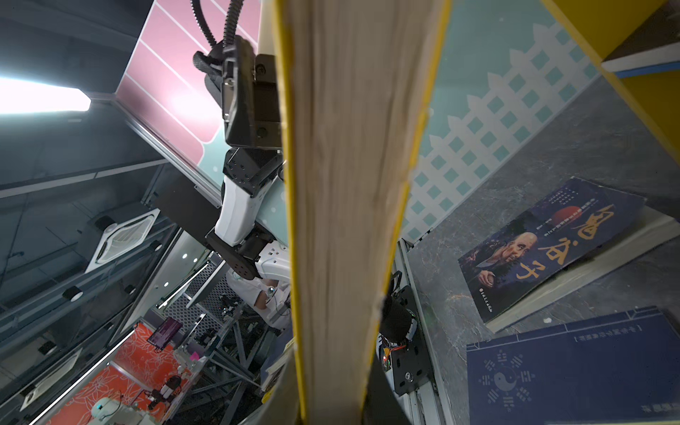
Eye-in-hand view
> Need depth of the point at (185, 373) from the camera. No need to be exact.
263 centimeters
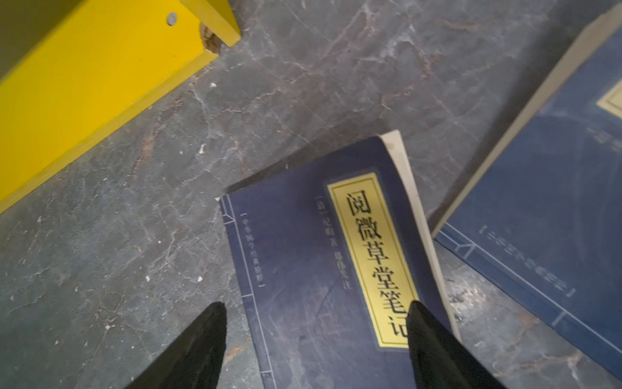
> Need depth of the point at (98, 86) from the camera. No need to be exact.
20 centimeters
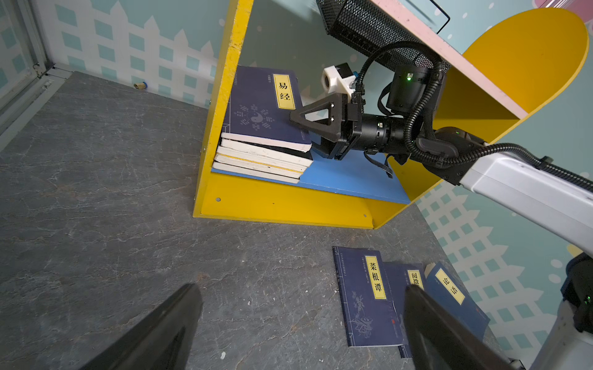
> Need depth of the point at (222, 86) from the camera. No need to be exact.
23 centimeters
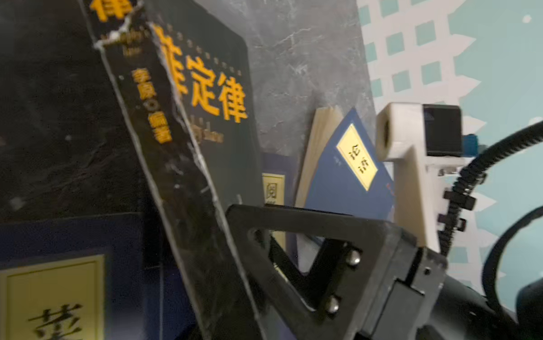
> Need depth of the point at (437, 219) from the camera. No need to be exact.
18 centimeters
